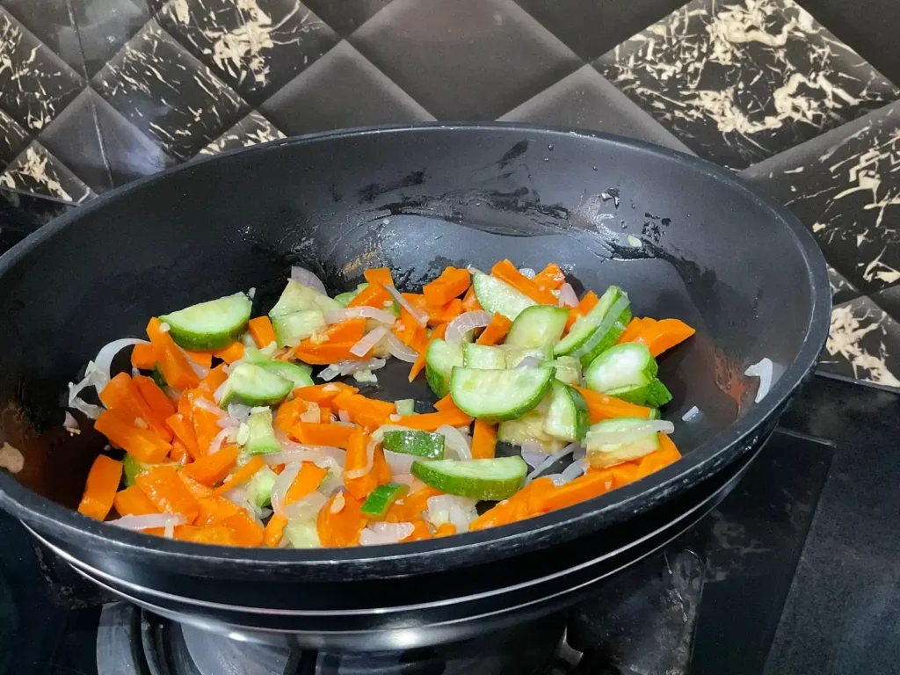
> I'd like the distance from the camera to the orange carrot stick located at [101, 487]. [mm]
393
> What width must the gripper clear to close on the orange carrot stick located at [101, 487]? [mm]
10
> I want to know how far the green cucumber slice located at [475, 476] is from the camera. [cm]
37.3
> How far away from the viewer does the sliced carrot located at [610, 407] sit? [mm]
408
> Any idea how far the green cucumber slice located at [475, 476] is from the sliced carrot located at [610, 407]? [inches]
2.4
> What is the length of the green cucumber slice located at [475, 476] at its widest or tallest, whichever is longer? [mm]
35
